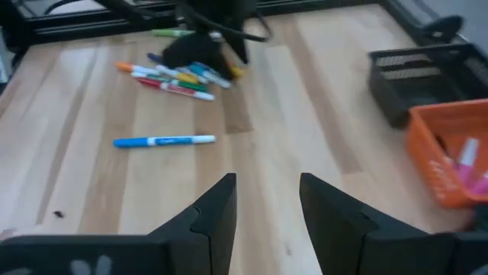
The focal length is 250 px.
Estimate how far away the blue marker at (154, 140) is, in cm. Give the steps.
Real span ≈ 13.6 cm
Opposite edges: (114, 143), (215, 137)
Span in the image = sqrt((215 - 114)^2 + (143 - 137)^2) = 101 px
Depth = focal length * real span / span in the image = 250 * 13.6 / 101 = 33.7 cm
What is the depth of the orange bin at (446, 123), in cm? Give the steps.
Real span ≈ 11.6 cm
Opposite edges: (447, 103), (447, 206)
Span in the image = 206 - 103 = 103 px
Depth = focal length * real span / span in the image = 250 * 11.6 / 103 = 28.2 cm
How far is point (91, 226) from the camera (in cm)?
27.7
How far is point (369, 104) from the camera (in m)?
0.363
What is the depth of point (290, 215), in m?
0.275
